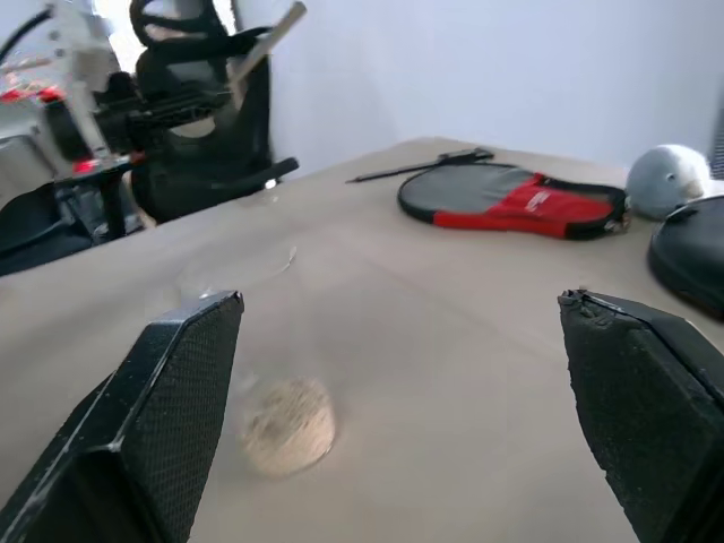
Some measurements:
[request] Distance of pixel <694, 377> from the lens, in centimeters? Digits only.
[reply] 6.2
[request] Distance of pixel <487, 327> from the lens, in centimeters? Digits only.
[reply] 32.3
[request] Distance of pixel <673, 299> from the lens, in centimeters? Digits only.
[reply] 31.8
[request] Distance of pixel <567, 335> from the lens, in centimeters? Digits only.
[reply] 9.5
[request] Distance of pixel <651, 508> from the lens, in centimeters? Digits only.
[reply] 6.7
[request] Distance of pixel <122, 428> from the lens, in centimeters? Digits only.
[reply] 5.6
